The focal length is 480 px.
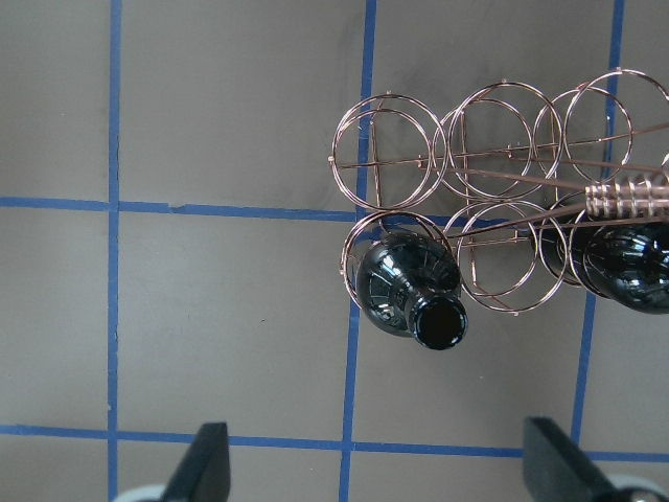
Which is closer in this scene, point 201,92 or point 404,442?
point 201,92

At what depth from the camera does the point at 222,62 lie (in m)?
0.464

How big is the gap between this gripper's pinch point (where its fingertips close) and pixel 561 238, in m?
0.312

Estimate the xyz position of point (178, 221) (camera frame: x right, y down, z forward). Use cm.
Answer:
(-16.2, -2.6, 48.0)

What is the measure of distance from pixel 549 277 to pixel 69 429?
51.9 cm

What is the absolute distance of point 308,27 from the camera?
1.511ft

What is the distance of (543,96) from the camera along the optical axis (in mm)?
425

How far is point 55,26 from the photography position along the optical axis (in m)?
0.459

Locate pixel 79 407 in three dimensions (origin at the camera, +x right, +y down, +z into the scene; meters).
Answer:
(-0.271, 0.166, 0.501)

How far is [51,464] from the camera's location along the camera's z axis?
1.665 ft

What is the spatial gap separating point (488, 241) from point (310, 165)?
192 millimetres

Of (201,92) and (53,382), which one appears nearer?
(201,92)

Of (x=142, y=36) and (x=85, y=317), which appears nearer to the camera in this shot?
(x=142, y=36)

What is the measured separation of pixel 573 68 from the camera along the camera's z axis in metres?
0.466

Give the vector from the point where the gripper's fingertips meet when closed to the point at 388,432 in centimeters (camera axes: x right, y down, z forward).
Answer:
(3.9, 13.3, 34.5)

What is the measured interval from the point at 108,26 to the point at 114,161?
127mm

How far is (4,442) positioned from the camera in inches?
19.87

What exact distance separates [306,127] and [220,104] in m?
0.087

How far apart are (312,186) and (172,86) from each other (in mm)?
165

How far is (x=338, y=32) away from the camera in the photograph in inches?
18.17

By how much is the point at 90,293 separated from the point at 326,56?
0.332m

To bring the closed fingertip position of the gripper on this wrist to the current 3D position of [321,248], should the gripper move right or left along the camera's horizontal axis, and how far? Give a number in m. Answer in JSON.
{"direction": "left", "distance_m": 0.030}

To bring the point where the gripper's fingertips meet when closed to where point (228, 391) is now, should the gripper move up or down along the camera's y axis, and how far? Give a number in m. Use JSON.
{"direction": "down", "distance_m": 0.089}

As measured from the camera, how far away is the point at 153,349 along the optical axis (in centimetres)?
49.4

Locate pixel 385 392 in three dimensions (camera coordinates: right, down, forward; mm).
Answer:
(46, 150, 500)
